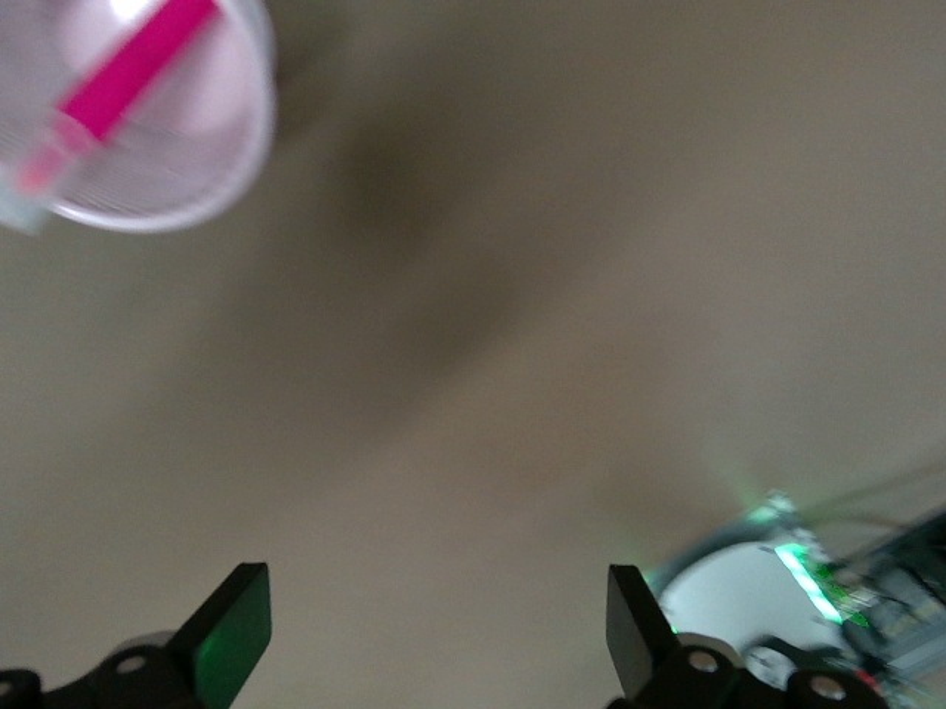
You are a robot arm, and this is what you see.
(1) Locate a marker and estimate the distance from the camera (millimeters). Not visible? Then just say 'missing'.
Solution: (x=135, y=76), 186 millimeters
(2) Where in the image can you see the cup? Not visible? Then just say 'missing'.
Solution: (x=253, y=148)
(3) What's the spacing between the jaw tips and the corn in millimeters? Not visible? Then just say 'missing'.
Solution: missing
